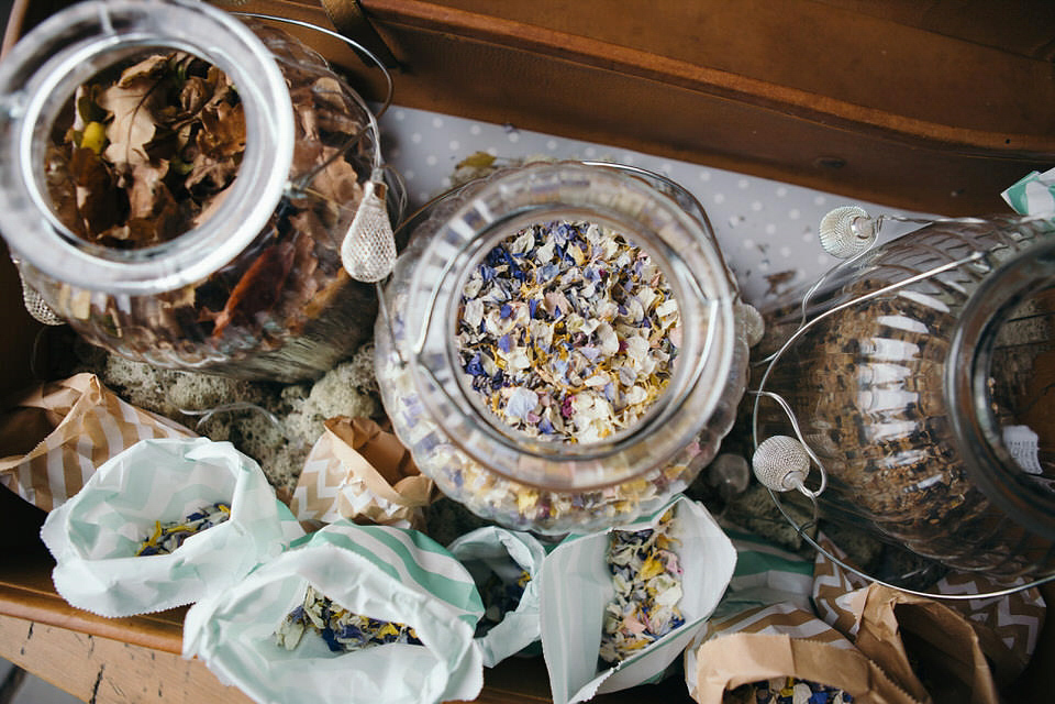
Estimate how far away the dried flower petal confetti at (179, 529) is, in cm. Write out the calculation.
Edge pixels: (139, 546), (230, 517)
True size ~ 4.2 cm
Apparent size = sqrt((230 - 139)**2 + (546 - 517)**2) = 96 px
Focal length ~ 840 px
Distance = focal length * true size / apparent size = 840 * 4.2 / 96 = 36.8 cm
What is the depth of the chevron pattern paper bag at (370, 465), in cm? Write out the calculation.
Edge pixels: (294, 489), (434, 489)
True size ~ 6.3 cm
Apparent size = 434 - 294 = 140 px
Distance = focal length * true size / apparent size = 840 * 6.3 / 140 = 37.8 cm
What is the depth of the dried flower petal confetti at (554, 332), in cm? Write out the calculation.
Edge pixels: (455, 332), (679, 332)
True size ~ 8.8 cm
Apparent size = 679 - 455 = 224 px
Distance = focal length * true size / apparent size = 840 * 8.8 / 224 = 33.0 cm
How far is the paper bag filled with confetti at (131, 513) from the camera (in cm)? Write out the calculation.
Edge pixels: (61, 598), (258, 465)
True size ~ 9.8 cm
Apparent size = sqrt((258 - 61)**2 + (598 - 465)**2) = 238 px
Distance = focal length * true size / apparent size = 840 * 9.8 / 238 = 34.6 cm
